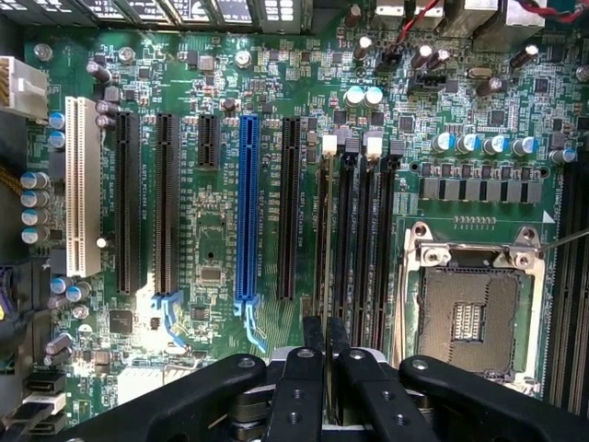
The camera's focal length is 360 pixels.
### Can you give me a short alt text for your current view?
A black robot gripper reaches over a green circuit board with black, blue and cream slots and a square metal-framed processor socket.

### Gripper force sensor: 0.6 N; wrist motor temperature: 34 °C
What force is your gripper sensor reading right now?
My gripper force sensor reads 0.6 N.

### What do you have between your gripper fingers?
A thin strip seen edge-on is between my black fingers, near the lower end of the long dark slots.

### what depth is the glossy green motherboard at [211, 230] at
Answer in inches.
The glossy green motherboard at [211, 230] sits about 7.3 in away.

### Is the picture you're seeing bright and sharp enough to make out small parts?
Yes, the scene is well lit and mostly clear, with some bright glare, so many small components can be made out.

